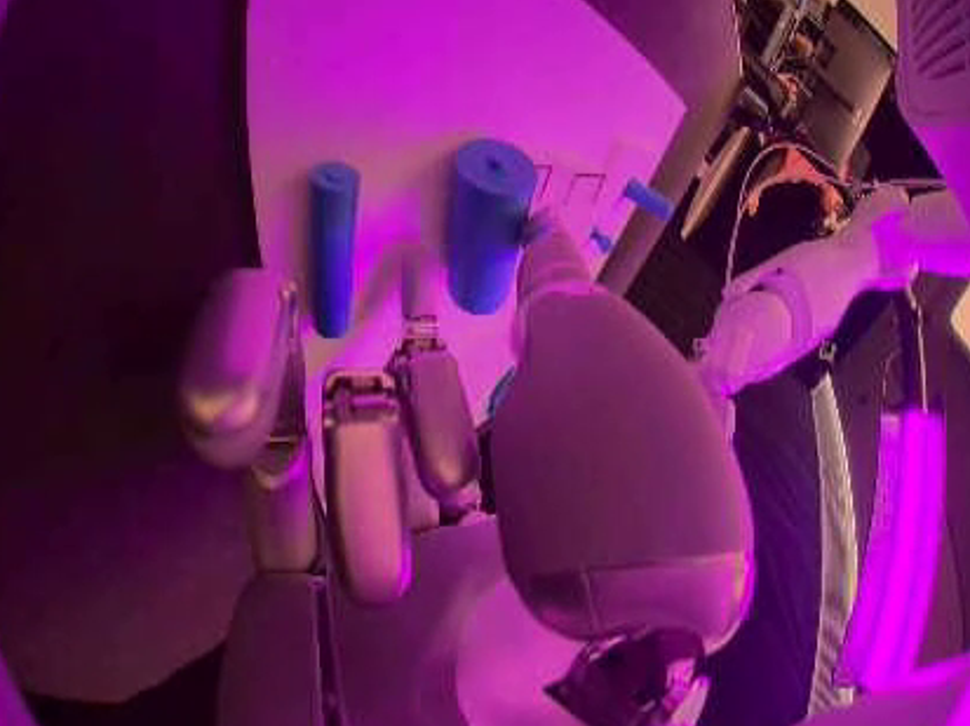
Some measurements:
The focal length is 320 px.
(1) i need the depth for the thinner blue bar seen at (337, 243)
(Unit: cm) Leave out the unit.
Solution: 8.7
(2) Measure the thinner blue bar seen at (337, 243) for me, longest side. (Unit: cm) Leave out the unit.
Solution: 4.9
